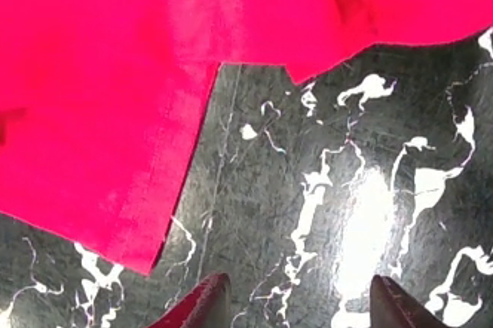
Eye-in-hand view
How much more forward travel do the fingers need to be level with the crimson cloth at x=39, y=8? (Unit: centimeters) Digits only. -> 12.7
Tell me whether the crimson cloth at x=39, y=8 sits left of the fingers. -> yes
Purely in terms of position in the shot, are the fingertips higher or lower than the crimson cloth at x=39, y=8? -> lower
